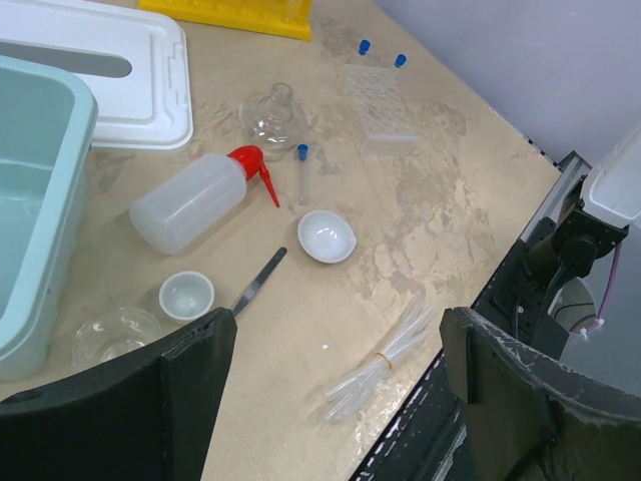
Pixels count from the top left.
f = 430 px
Verify: width of the smaller white bowl at pixel (327, 235) > 10 centimetres? -> No
Could you work out the distance between the red nozzle at pixel (246, 154) and the squeeze bottle at pixel (173, 214), in centimetres? -> 10.8 centimetres
Order the teal tub and the smaller white bowl at pixel (327, 235) by distance to the camera: which is closest? -> The teal tub
Can you tell me whether the red nozzle or the squeeze bottle is closer to the camera? -> The squeeze bottle
